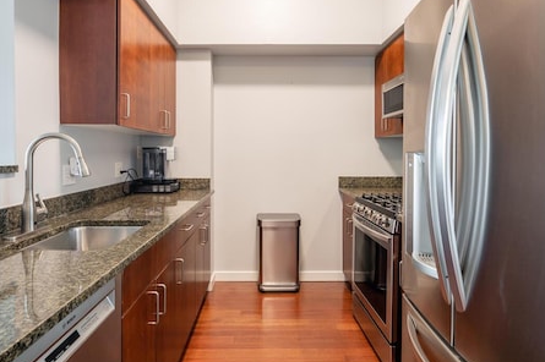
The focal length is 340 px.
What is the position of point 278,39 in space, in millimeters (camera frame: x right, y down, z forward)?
(53, -1269, 2928)

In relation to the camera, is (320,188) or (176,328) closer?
(176,328)

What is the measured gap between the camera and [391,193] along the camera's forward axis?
2987 mm

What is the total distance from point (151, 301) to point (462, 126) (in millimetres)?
1353

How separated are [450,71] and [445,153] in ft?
0.62

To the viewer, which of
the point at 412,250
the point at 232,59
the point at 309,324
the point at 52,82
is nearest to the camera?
the point at 412,250

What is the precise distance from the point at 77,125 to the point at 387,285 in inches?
80.0

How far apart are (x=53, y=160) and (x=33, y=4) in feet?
2.59

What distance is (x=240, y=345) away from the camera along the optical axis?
2.40 meters

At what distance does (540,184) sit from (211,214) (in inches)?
115

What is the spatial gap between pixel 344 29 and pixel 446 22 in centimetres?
229

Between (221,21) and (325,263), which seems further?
(325,263)

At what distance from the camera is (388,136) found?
3120mm

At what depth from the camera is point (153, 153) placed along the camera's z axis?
9.83ft

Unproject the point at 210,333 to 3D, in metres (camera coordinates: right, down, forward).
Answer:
(-0.45, 1.08, 2.55)

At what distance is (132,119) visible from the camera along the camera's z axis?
206cm

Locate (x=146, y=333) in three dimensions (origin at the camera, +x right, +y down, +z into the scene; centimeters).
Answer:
(-52, 62, 145)

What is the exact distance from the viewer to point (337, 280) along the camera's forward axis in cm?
359

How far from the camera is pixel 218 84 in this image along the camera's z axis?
133 inches

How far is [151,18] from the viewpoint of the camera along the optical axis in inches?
92.9

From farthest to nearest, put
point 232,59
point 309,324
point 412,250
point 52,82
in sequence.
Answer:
point 232,59 → point 309,324 → point 52,82 → point 412,250

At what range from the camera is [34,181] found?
1655mm

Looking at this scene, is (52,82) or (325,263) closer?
(52,82)
